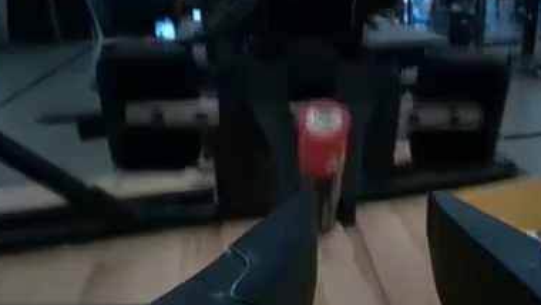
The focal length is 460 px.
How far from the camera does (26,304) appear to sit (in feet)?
1.57

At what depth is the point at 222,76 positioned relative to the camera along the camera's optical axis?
0.698 ft

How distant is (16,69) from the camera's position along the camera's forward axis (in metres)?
5.20

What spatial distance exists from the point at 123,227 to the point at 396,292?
328 millimetres

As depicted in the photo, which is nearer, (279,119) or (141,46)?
(279,119)

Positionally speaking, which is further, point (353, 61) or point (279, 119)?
point (353, 61)

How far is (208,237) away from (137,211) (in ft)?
0.32

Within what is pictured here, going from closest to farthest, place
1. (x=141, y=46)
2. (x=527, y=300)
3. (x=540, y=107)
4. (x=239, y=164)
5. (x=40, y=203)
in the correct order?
(x=527, y=300) → (x=141, y=46) → (x=239, y=164) → (x=40, y=203) → (x=540, y=107)

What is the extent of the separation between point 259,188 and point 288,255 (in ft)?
1.65

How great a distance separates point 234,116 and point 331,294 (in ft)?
0.93

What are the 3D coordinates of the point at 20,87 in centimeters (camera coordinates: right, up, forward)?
(-223.4, 59.1, 441.8)

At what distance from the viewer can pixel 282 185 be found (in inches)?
6.09

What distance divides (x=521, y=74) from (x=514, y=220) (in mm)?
4544

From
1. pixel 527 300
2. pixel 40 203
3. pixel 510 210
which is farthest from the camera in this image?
pixel 40 203

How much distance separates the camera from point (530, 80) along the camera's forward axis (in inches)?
163.91

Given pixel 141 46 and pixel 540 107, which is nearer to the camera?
pixel 141 46

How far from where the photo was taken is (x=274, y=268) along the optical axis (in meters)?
0.07

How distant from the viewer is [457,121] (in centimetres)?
22.7

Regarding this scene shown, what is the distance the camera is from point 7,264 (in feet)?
1.79

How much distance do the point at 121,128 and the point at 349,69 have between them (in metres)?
0.11

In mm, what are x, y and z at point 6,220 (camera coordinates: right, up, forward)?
(-315, -80, 598)

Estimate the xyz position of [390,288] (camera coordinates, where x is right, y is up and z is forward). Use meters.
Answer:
(0.116, -0.131, 0.440)

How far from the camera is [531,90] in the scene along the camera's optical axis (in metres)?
3.83
